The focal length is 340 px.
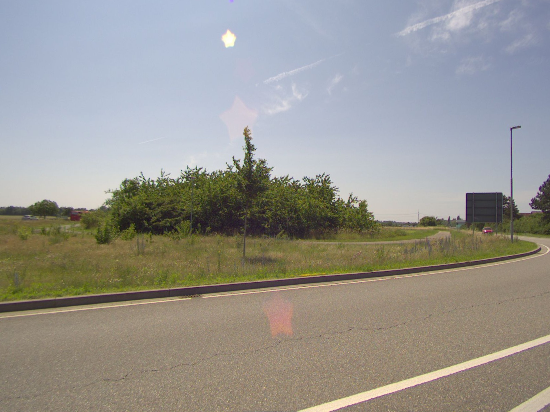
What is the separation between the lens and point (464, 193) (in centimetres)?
3661

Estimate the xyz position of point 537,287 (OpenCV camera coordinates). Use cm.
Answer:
(586, 175, 761)

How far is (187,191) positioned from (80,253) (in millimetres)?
21205

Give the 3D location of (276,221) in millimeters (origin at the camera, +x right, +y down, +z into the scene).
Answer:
(93, 1491, 33164)

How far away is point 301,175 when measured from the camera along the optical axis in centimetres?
4425

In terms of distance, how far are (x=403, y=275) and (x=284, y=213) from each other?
23339mm

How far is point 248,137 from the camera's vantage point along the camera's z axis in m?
15.1

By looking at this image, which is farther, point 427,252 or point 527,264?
point 427,252

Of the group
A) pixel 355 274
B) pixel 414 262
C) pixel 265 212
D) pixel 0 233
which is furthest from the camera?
pixel 265 212

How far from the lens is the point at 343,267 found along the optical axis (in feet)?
32.7

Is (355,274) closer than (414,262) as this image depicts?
Yes

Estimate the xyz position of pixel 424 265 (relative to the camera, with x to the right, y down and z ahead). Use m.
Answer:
(4.88, 1.89, 11.10)

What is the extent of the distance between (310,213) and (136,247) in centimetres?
2045

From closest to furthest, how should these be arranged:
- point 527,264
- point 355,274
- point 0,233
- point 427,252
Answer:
point 355,274 < point 527,264 < point 427,252 < point 0,233

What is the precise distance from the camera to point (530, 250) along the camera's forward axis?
18467mm

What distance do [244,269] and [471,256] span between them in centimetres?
935

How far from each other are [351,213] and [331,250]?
20.5 metres

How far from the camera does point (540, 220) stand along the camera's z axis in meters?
71.3

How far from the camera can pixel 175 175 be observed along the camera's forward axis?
1666 inches

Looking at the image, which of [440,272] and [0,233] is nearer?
[440,272]

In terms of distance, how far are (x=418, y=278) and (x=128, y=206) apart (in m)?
33.3

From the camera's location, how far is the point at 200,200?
35.6m

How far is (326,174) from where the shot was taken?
133ft
